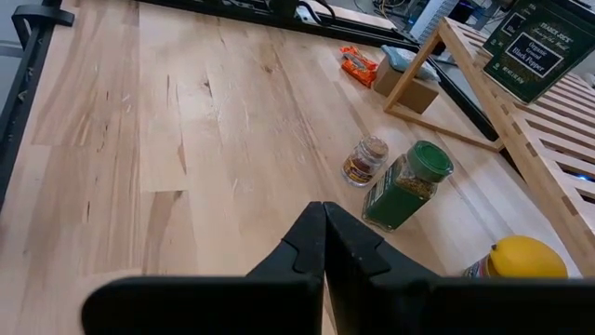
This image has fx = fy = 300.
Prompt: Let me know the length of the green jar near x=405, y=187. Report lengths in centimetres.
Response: 10.8

